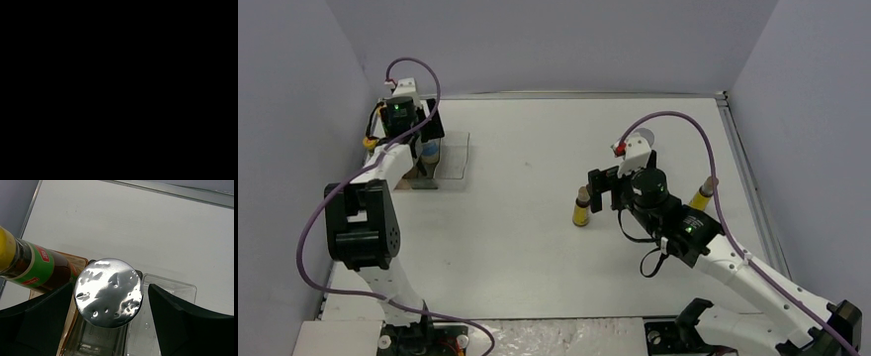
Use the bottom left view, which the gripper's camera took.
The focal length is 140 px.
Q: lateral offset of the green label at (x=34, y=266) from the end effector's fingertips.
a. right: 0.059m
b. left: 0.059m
b.
